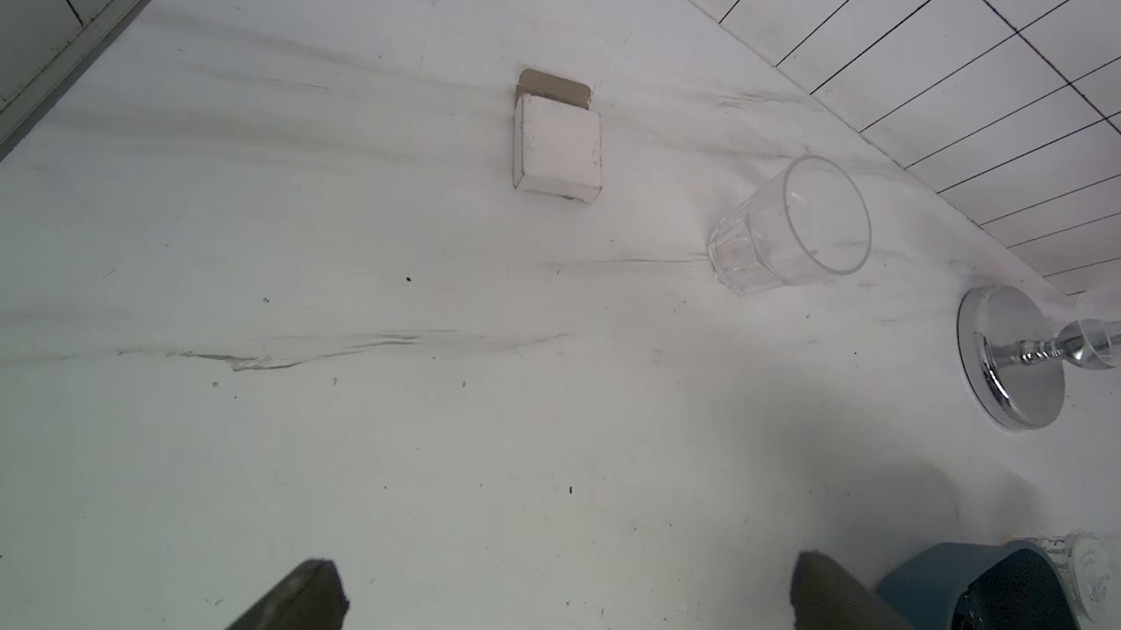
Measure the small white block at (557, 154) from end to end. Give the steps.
Actual span: about 6.4 cm
Endpoints: (556, 194), (560, 103)
Apparent span = sqrt((560 - 556)^2 + (194 - 103)^2) = 91 px
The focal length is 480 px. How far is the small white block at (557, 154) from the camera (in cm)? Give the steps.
Distance = focal length * actual span / apparent span = 480 * 6.4 / 91 = 33.8 cm
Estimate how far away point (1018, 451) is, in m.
0.50
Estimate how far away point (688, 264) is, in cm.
38.6
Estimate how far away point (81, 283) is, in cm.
23.5
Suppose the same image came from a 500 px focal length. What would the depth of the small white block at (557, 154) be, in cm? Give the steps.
Distance = focal length * actual span / apparent span = 500 * 6.4 / 91 = 35.2 cm
